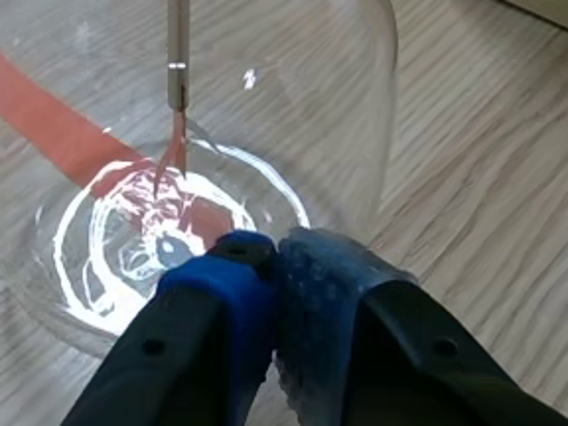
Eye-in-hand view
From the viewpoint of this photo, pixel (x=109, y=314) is 0.16 meters away.
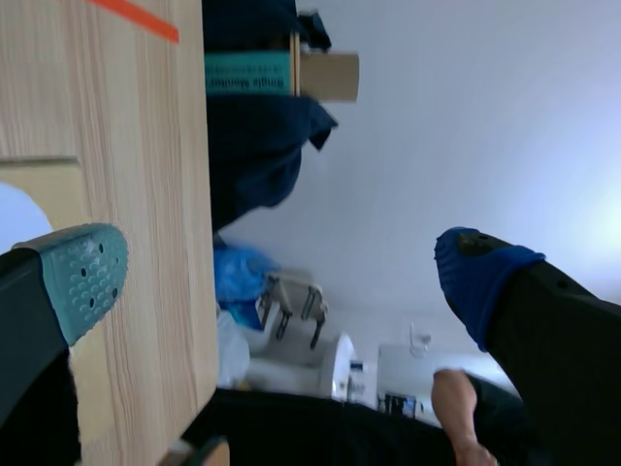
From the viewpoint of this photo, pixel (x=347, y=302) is 2.40 meters away.
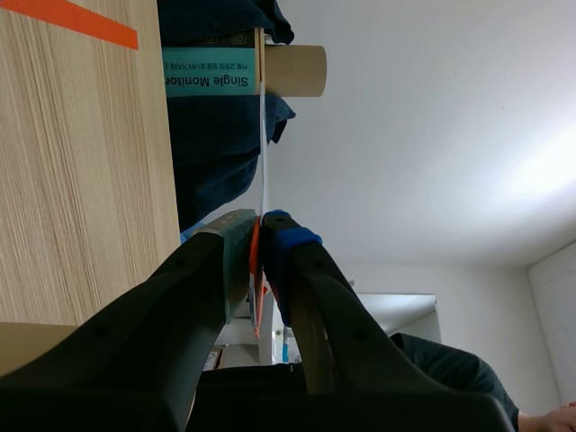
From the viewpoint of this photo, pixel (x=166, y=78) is 0.49 meters away.
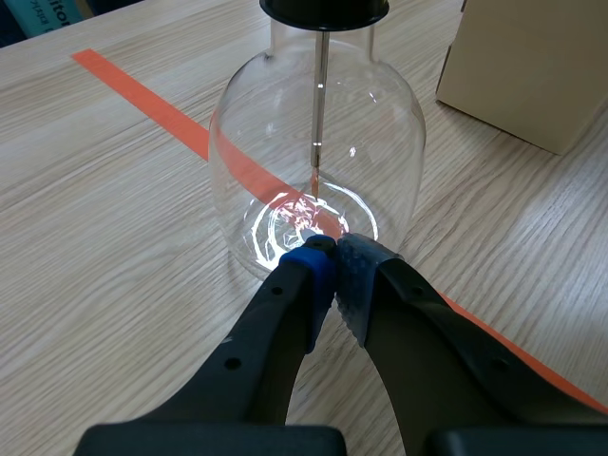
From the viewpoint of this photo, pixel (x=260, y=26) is 0.36 meters away.
